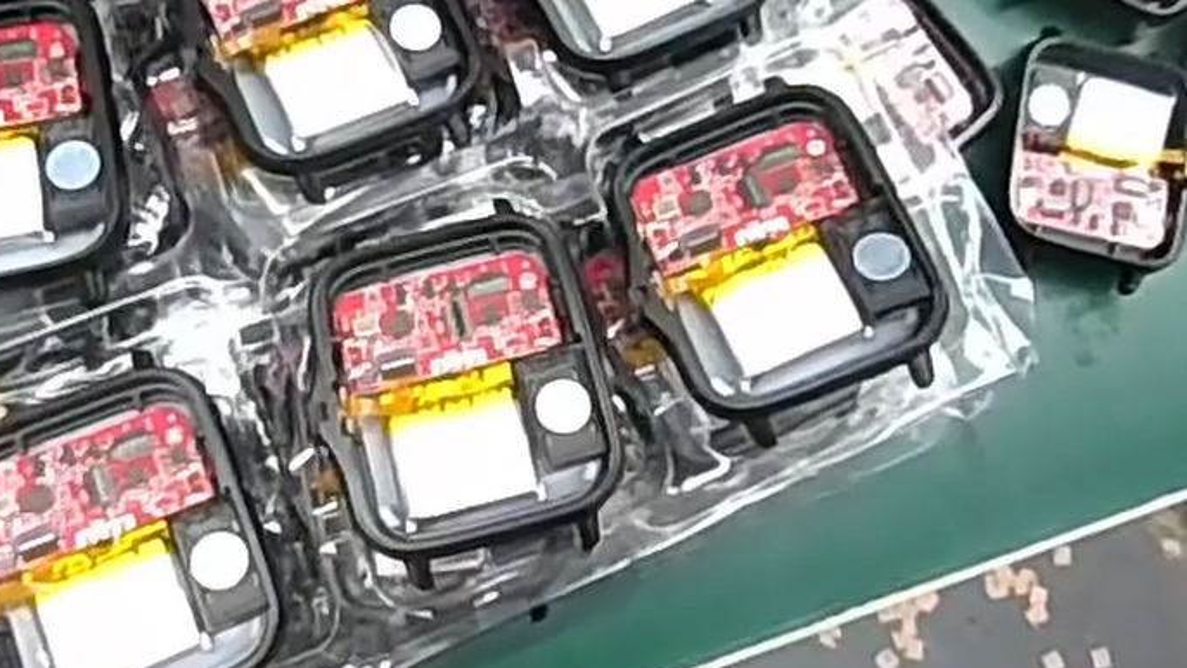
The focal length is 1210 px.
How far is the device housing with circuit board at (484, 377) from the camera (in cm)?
16.5
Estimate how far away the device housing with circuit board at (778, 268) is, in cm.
17.0
